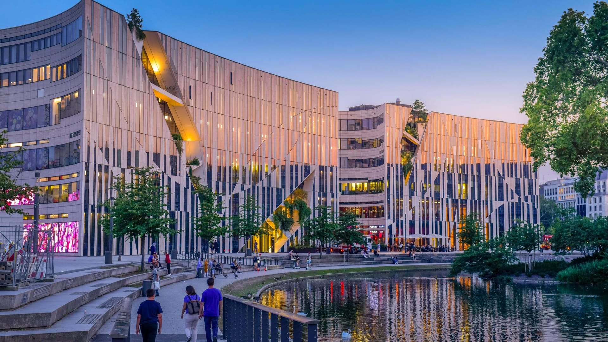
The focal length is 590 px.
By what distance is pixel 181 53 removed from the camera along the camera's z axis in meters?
68.9

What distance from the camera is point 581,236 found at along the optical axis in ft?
154

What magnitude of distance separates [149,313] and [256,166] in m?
66.7

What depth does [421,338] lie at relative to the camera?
2241 cm

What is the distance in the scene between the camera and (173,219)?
135 ft

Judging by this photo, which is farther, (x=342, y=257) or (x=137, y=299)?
(x=342, y=257)

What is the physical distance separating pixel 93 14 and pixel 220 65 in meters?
19.9

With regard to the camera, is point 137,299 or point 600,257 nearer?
point 137,299

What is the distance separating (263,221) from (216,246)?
36.1 feet

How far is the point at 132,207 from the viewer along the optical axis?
121 ft

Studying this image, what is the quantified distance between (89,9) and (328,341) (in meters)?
46.2

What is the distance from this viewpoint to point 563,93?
3841 cm

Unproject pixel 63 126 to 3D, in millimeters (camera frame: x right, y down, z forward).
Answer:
(-23634, -4347, 58469)

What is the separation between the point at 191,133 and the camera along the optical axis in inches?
2820

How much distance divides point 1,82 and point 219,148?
2488cm

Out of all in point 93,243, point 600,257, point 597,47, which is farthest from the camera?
point 93,243

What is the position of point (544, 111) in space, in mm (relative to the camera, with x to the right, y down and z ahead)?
(16164, -3991, 39938)

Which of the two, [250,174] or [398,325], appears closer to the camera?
[398,325]

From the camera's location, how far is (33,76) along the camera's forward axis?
6119 cm

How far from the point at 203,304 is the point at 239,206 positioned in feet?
184

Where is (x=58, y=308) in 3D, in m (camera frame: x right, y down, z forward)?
(-6.07, 3.40, 14.66)

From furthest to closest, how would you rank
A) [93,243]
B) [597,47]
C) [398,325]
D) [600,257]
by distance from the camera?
[93,243] → [600,257] → [597,47] → [398,325]

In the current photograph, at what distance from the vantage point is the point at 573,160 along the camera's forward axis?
38.5 metres
